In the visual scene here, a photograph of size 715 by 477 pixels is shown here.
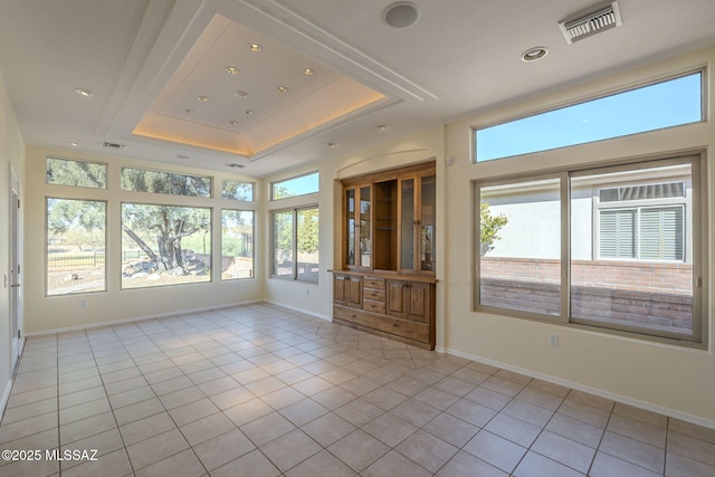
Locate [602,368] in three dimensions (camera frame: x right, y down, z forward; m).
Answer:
(2.25, 1.19, 3.01)

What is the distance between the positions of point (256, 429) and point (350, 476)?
0.88 m

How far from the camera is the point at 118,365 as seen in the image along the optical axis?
3.75 m

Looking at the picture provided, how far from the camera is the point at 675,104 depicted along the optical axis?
2.74m

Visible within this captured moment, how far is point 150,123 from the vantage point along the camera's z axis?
4.59 metres

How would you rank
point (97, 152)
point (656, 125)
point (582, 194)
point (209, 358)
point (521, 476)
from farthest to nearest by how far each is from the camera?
point (97, 152), point (209, 358), point (582, 194), point (656, 125), point (521, 476)

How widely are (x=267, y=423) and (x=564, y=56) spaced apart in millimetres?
3762

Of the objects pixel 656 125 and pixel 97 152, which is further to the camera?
pixel 97 152

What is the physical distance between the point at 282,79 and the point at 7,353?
378 cm

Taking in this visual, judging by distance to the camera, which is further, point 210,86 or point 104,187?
point 104,187

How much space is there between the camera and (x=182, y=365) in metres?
3.76

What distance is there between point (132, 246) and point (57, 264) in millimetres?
1032

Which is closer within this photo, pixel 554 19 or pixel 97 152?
pixel 554 19

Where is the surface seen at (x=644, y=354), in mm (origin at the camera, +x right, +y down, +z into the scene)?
(2457, 996, 2807)

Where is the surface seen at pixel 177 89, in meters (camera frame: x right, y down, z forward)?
(-2.08, -1.71, 3.77)

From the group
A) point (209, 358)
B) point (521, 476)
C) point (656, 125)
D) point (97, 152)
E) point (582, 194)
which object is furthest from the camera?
point (97, 152)

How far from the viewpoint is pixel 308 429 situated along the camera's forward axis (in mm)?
2504

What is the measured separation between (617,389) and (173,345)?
16.6 ft

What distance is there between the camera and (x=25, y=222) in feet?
16.0

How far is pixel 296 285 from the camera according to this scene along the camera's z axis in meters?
6.64

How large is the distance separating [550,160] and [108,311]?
689 cm

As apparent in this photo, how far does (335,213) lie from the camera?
19.0ft

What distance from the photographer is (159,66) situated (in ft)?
9.05
